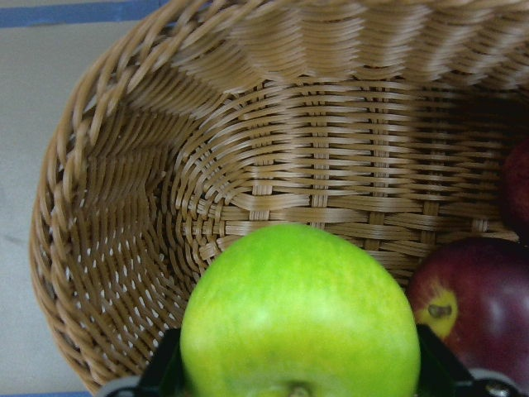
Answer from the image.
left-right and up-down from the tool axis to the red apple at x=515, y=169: Right by 111 mm and up by 70 mm
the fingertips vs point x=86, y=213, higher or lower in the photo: Lower
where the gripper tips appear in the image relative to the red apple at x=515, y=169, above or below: Below
